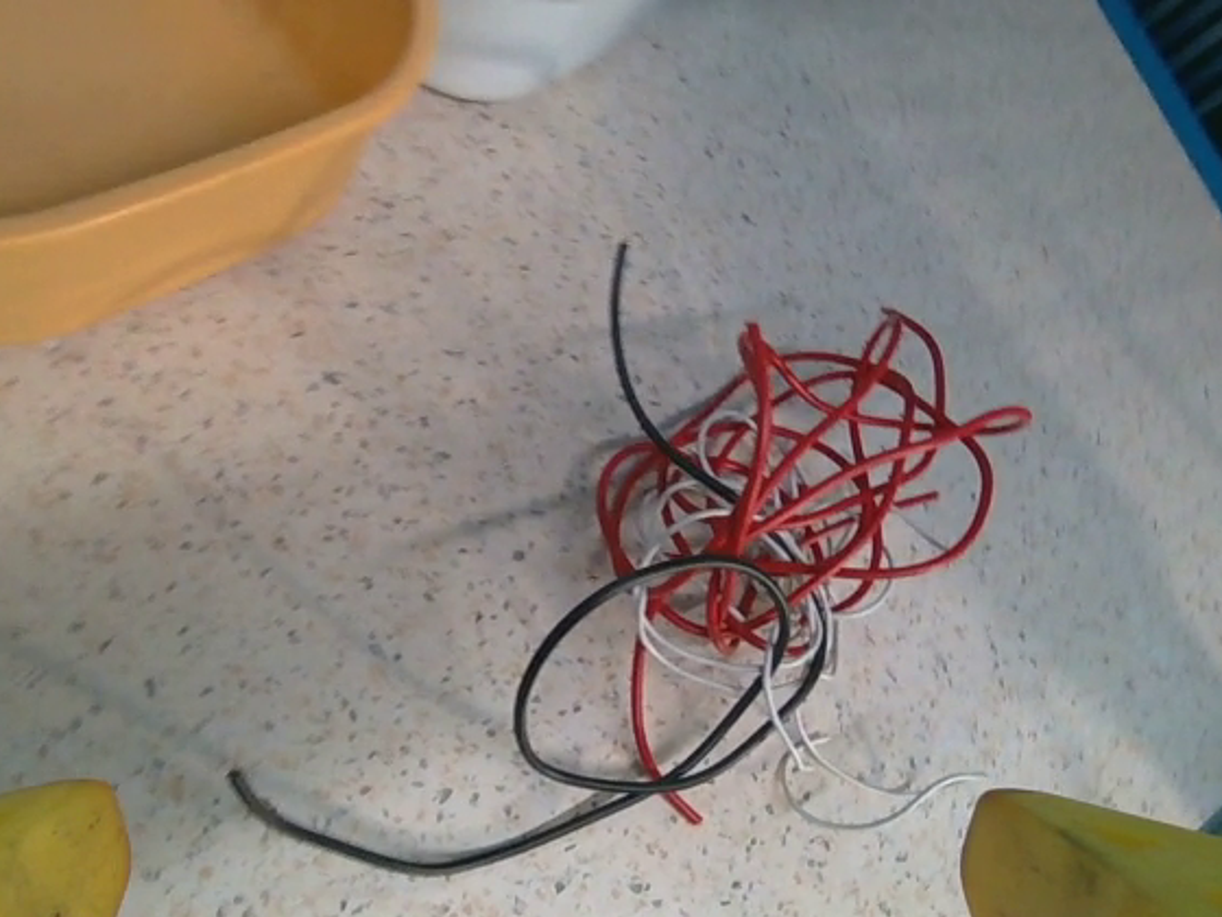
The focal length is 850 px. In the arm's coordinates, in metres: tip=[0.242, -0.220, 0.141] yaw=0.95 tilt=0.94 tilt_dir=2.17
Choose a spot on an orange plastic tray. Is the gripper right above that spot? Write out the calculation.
Orange plastic tray: pixel (53, 162)
Where the gripper would land: (317, 849)
Error right in the picture ~ -0.090 m
Error up in the picture ~ 0.170 m
Picture right, in the arm's axes = (cos(yaw), sin(yaw)) = (cos(0.95), sin(0.95)) = (0.582, 0.813)
Picture up, in the arm's axes = (-sin(yaw), cos(yaw)) = (-0.813, 0.582)
Move = error right * picture right + error up * picture up = -0.090 * (0.582, 0.813) + 0.170 * (-0.813, 0.582) = (-0.191, 0.026) m
New position = tip + move = (0.242, -0.220) + (-0.191, 0.026) = (0.051, -0.194) m
Length of the move = sqrt((-0.191)**2 + 0.026**2) = 0.193 m
Lined up (within 0.02 m)? 0.193 >= 0.02, so no
